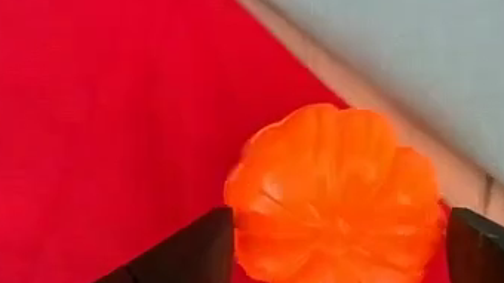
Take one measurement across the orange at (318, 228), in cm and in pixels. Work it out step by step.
Actual size ≈ 4.3 cm
Opposite edges: (267, 282), (402, 142)
Size in pixels = √((402 − 267)² + (282 − 142)²) = 194 px
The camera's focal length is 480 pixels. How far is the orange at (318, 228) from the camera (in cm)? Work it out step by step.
Distance from the camera = focal length × actual size / size in pixels = 480 × 4.3 / 194 = 10.6 cm
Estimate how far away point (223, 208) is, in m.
0.101
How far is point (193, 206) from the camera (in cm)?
12.5
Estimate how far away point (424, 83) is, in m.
0.122
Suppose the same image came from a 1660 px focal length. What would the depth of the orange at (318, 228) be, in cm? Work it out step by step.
Distance from the camera = focal length × actual size / size in pixels = 1660 × 4.3 / 194 = 36.8 cm
